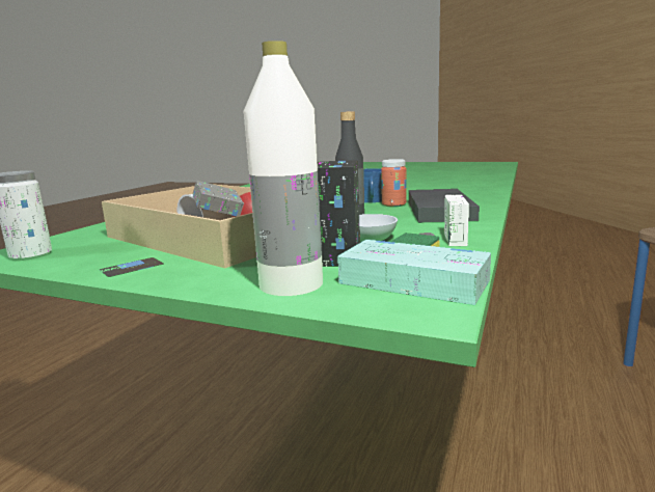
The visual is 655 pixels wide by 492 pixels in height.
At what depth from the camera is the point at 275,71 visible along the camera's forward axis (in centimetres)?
52.5

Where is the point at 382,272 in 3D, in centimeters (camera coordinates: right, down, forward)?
(7.1, 3.4, 57.1)

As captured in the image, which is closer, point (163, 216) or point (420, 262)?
point (420, 262)

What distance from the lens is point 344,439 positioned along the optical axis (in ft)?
3.971

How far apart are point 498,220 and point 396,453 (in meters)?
0.654

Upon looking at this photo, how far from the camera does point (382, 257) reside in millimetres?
582

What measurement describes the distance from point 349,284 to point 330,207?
12.4 cm

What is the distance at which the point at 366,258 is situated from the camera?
1.905 ft

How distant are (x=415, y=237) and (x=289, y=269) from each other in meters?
0.253

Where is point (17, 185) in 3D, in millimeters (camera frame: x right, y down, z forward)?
(-523, -103, 763)

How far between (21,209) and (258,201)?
48.7 centimetres

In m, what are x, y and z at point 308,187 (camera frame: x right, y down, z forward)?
(-0.023, -0.074, 0.555)

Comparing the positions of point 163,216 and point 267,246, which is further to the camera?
point 163,216

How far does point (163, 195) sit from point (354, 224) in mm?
547

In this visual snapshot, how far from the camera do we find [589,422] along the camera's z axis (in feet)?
3.987

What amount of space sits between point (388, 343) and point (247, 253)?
13.06 inches

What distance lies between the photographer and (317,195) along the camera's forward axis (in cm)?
57.5

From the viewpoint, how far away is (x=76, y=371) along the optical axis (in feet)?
5.336

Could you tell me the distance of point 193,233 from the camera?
28.79 inches

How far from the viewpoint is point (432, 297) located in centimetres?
54.5

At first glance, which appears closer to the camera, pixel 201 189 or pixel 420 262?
pixel 420 262
